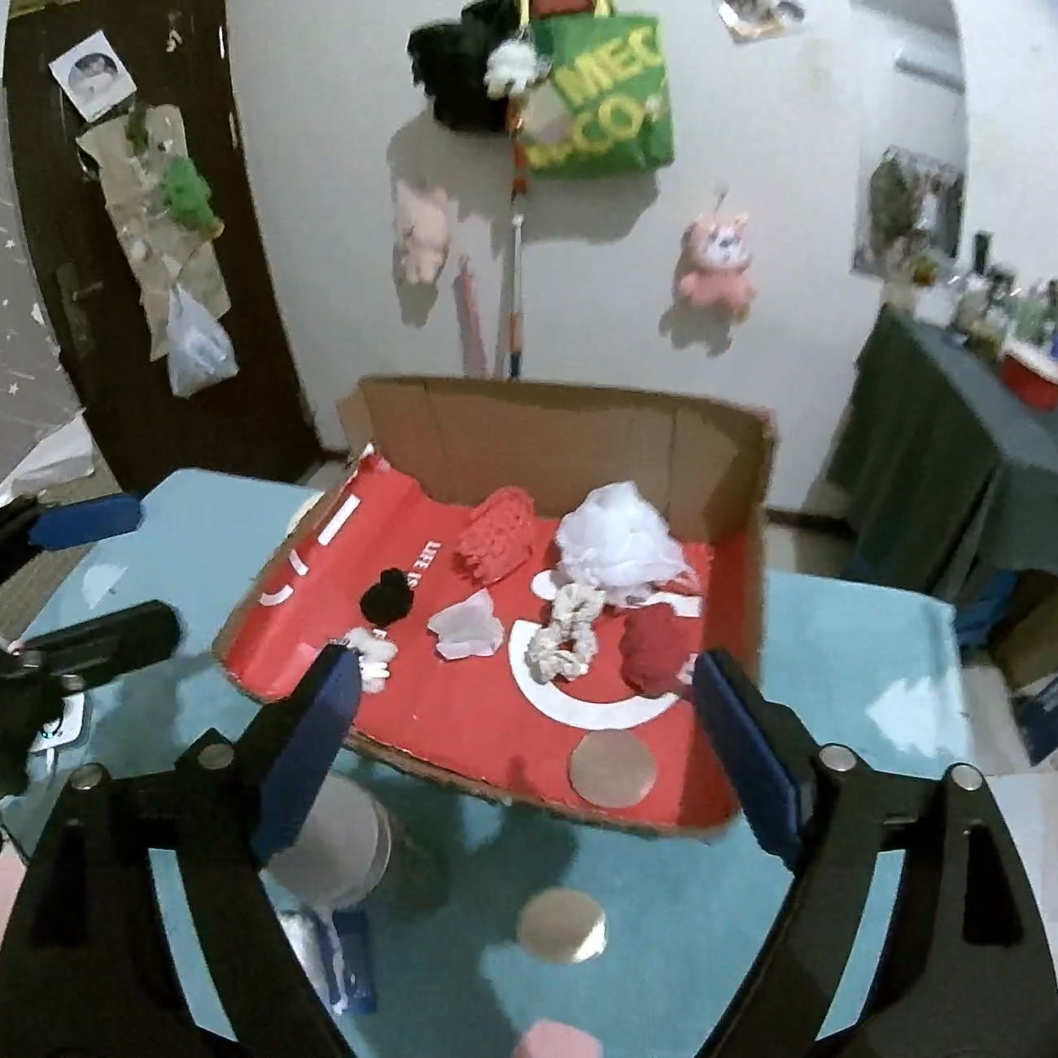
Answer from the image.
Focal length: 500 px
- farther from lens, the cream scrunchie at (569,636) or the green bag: the green bag
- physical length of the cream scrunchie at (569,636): 0.073 m
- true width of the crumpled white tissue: 0.048 m
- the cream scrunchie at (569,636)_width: 0.041 m
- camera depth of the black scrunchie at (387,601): 0.372 m
